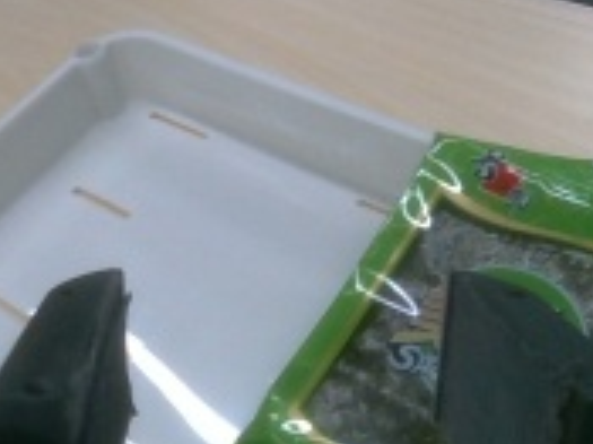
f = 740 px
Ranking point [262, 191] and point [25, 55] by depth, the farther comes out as point [25, 55].
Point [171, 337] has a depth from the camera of 280 millimeters.
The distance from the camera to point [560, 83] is 352 millimeters.
